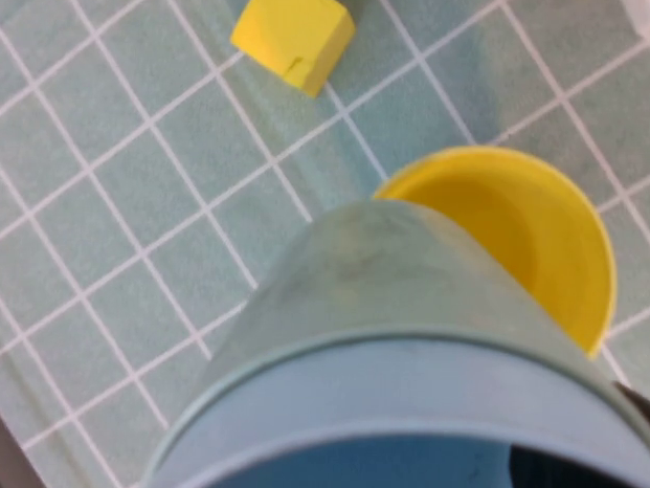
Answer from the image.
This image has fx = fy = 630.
> Depth of point column 142, row 413 from the viewer?
(1) 0.559 metres
(2) 0.327 metres
2
> Point column 105, row 207 — depth?
(1) 0.236 metres
(2) 0.331 metres
(3) 0.464 metres
2
> What's the z-distance of point column 379, row 69 from the camera?
(1) 0.283 metres
(2) 0.142 metres
(3) 0.568 metres
1
> please estimate depth for point column 34, row 83
(1) 0.193 metres
(2) 0.112 metres
(3) 0.334 metres
3
